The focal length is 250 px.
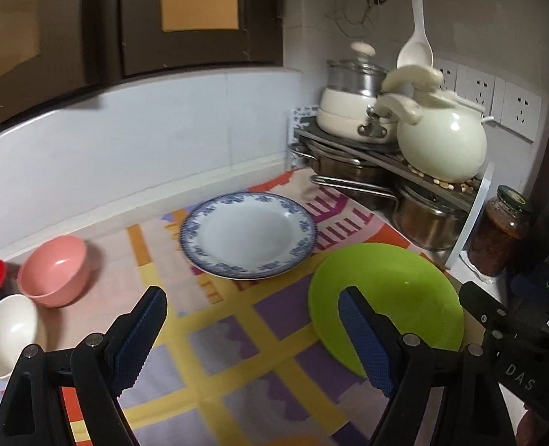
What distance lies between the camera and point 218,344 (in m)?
0.246

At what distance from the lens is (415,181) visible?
326 mm

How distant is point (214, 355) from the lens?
23.4 cm

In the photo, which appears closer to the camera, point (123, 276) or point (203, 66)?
point (123, 276)

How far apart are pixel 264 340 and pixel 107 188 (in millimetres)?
341

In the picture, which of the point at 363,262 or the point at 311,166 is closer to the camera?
the point at 363,262

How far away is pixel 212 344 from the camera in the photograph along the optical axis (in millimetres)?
245

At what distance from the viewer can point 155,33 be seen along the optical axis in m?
0.309

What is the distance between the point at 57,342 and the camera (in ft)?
0.660

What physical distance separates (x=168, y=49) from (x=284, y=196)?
0.358 m

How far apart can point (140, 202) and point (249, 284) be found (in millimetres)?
242

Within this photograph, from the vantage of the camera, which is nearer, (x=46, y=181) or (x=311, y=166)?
(x=46, y=181)

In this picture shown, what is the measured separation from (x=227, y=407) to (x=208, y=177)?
0.388 meters

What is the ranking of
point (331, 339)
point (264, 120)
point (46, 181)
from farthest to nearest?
point (264, 120)
point (46, 181)
point (331, 339)

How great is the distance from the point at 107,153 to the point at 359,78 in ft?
1.456

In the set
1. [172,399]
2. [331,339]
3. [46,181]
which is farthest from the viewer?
[46,181]

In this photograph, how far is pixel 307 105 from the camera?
1.715 feet

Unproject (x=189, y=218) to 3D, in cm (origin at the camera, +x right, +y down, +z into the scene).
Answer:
(-14.4, -0.8, 40.9)

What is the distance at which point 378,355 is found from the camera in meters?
0.070

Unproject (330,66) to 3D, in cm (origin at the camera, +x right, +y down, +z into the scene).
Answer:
(11.0, -28.8, 39.0)

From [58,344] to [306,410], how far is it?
0.307 m

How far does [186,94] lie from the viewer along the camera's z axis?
1.164 feet

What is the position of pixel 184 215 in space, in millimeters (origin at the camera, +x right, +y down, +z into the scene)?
(-159, -13, 424)
